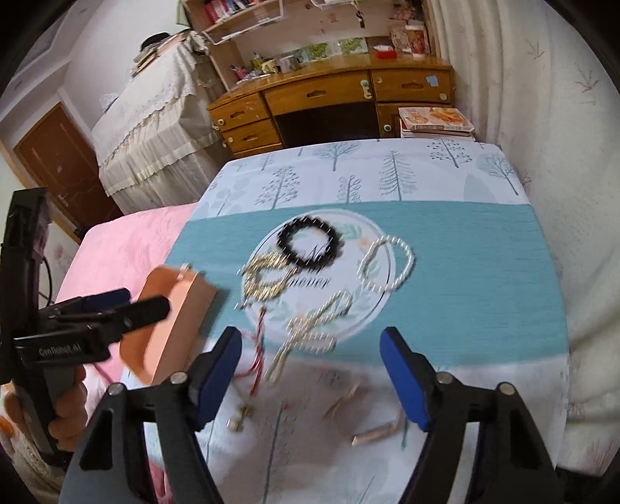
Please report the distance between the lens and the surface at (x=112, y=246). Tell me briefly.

86.0cm from the camera.

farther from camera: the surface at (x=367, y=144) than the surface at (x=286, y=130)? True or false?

false

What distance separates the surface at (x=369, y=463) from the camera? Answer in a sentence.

I'd estimate 16.4cm.

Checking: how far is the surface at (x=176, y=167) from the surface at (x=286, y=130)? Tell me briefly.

Best guess: 75.9cm.

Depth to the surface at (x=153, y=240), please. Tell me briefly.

Maybe 72.2cm.

